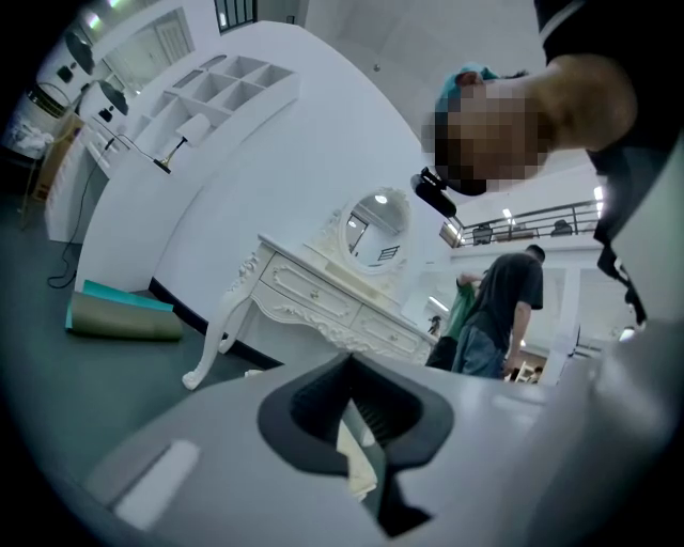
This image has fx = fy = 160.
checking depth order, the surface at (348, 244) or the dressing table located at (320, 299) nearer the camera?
It looks like the dressing table located at (320, 299) is nearer.
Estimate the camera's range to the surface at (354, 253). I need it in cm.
The depth is 106 cm.
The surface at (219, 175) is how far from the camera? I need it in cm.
About 80 cm.
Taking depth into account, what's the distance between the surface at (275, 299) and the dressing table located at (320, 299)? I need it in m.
About 0.16 m, straight-line.
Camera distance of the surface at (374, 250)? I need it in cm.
Maybe 112 cm.
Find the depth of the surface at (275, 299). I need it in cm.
Estimated at 54 cm.
